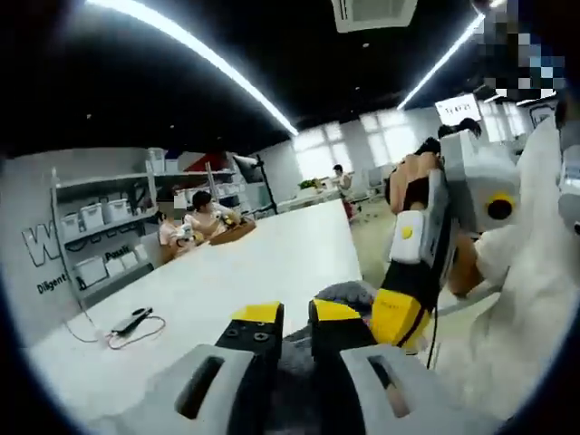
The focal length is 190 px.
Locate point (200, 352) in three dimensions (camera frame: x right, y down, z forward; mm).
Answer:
(-35, 50, 52)

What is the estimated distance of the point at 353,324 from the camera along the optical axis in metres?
0.080

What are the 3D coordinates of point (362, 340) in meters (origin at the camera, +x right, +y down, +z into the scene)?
(0.029, 0.052, 0.066)

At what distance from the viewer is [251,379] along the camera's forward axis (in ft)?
0.151

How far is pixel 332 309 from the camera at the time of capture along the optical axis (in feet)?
0.319

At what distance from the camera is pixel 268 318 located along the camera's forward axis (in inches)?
3.44

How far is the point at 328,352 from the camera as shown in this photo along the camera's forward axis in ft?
0.202

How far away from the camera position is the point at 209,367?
0.048 m

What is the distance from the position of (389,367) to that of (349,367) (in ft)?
0.048

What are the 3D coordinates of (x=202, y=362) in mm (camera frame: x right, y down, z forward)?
(-32, 51, 47)

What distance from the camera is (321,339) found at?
0.071m

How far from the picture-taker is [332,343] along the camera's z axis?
0.218 ft

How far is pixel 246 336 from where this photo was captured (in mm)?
71
